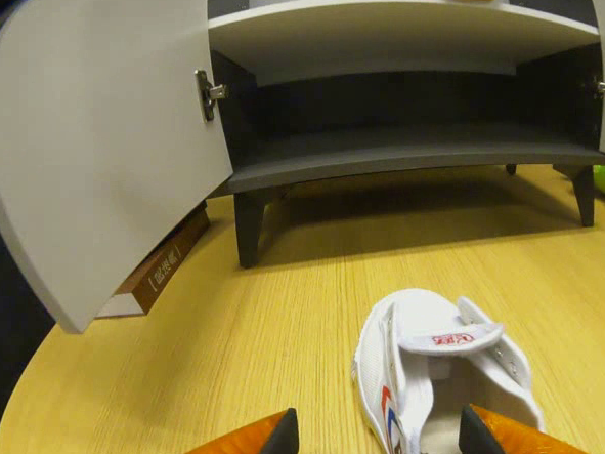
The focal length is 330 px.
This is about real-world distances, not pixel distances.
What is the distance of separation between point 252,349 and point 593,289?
32.1 cm

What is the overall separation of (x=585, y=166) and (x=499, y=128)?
0.478 feet

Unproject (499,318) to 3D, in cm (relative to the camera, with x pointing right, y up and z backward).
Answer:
(15.1, -7.8, -21.1)

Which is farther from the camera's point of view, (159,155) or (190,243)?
(190,243)

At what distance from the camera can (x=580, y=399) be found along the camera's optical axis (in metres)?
0.119

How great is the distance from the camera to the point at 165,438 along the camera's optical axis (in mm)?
184

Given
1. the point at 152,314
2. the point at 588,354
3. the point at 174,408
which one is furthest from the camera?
the point at 152,314

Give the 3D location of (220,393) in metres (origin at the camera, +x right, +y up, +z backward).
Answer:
(-0.071, -0.139, -0.219)

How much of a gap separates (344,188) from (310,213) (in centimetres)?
11.0

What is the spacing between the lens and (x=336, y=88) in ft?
1.666

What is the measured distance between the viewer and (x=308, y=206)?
52.3 centimetres

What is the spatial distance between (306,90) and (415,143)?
266 millimetres

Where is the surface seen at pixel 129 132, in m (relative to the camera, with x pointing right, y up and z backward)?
(-0.112, 0.070, -0.179)

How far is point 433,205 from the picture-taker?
1.440ft

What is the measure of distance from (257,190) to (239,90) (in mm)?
177

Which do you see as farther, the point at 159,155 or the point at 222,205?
the point at 222,205

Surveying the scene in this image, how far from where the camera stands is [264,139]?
0.522m

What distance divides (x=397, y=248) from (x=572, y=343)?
0.219 meters

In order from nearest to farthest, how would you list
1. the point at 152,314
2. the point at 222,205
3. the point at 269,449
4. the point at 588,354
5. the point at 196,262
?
the point at 269,449 < the point at 588,354 < the point at 152,314 < the point at 196,262 < the point at 222,205

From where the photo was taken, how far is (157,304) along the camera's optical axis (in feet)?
1.164

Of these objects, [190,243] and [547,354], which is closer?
[547,354]

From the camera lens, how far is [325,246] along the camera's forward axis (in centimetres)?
39.6

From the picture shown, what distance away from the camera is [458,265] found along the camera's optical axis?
29.2cm
